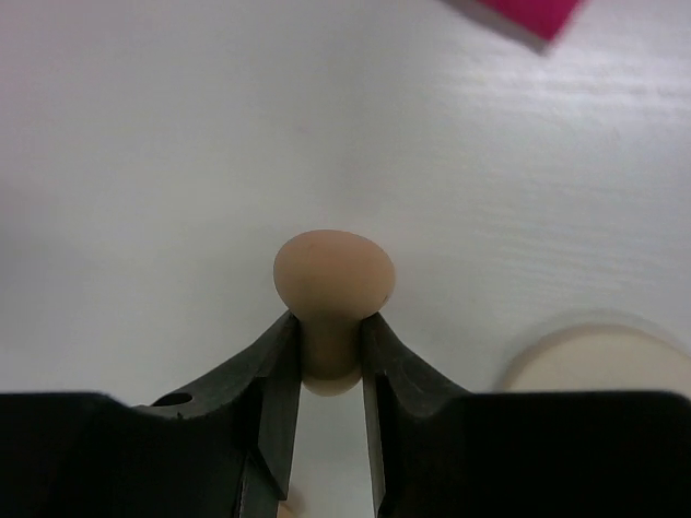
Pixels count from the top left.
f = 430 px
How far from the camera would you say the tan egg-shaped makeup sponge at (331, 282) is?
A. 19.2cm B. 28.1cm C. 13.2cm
C
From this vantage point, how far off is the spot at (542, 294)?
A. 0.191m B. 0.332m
A
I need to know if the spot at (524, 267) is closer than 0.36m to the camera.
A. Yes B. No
A
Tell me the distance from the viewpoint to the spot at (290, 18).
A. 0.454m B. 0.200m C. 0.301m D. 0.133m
B
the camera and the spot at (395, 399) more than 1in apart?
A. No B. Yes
B
